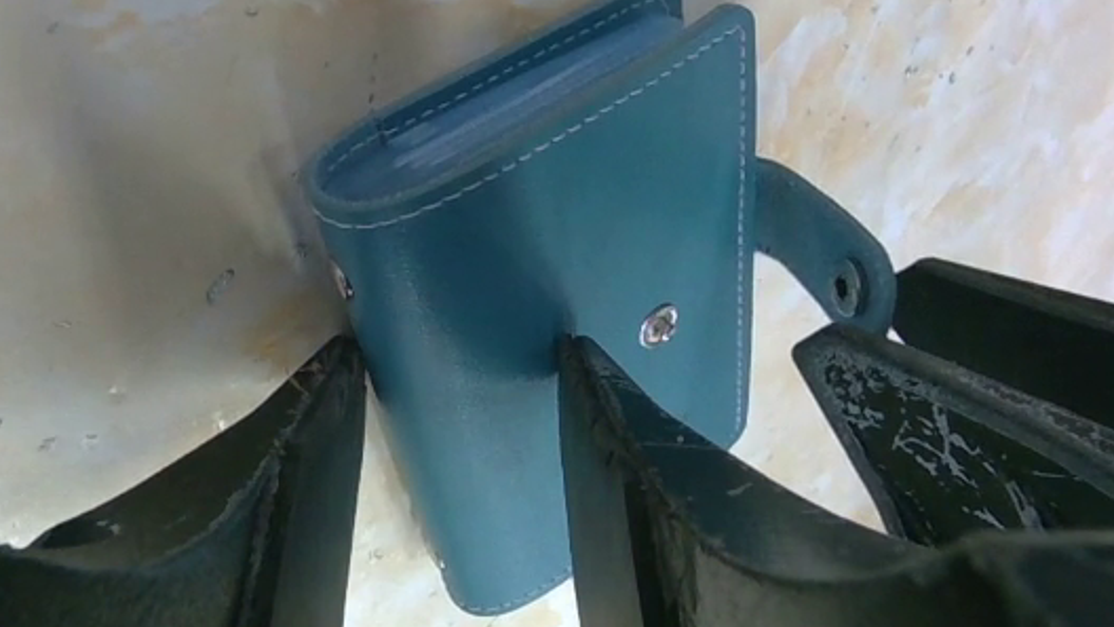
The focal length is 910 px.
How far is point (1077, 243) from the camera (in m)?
0.326
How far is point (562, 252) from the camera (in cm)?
14.0
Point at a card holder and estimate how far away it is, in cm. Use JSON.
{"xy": [551, 203], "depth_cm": 13.4}
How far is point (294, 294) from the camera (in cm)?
14.1
